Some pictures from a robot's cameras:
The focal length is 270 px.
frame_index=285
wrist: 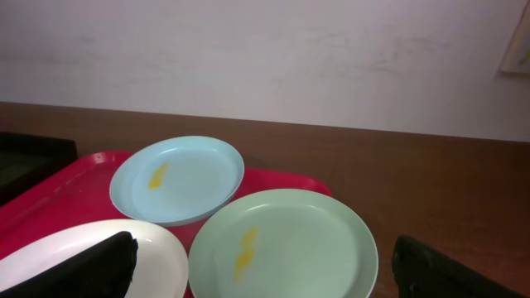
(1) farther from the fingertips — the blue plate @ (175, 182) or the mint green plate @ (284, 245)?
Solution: blue plate
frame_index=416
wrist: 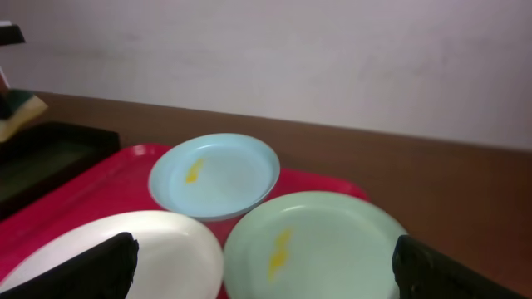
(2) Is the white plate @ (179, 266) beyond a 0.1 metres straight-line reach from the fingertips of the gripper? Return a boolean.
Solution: true
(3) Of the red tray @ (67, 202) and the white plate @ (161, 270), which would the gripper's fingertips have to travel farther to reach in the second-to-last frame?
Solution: red tray
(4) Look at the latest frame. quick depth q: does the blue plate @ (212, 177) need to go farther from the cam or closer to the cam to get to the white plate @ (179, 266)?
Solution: closer
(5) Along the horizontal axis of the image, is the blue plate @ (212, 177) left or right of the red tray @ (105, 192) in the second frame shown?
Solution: right
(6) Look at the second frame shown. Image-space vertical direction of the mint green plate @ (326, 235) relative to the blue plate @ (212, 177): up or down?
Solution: down
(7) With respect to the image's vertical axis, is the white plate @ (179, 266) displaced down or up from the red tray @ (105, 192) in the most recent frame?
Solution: down
